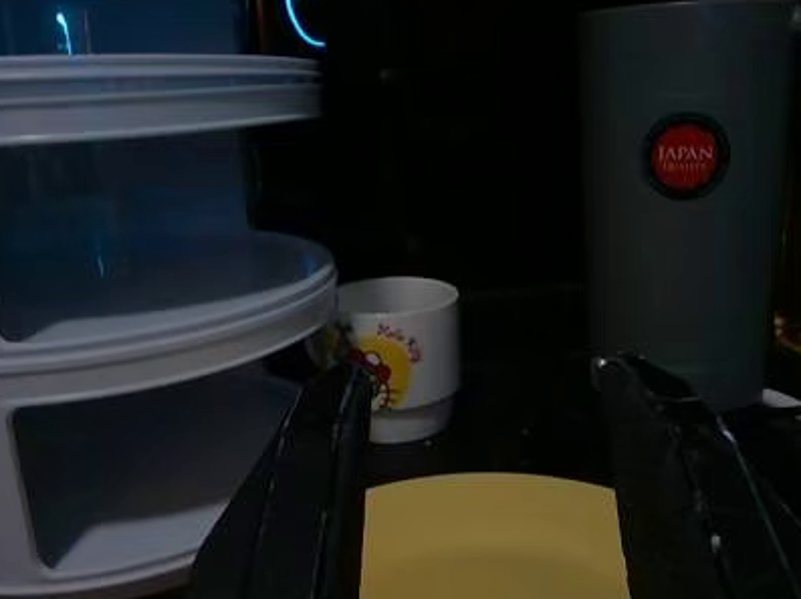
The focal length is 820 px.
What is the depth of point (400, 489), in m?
0.39
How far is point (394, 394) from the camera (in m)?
0.47
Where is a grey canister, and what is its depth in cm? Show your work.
Position in the image: (687, 81)
Edges: (586, 204), (781, 204)
Apparent size = 781 - 586 = 195 px
Physical size ≈ 11.2 cm
Depth = focal length × physical size / apparent size = 820 × 11.2 / 195 = 47.1 cm
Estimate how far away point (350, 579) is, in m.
0.08
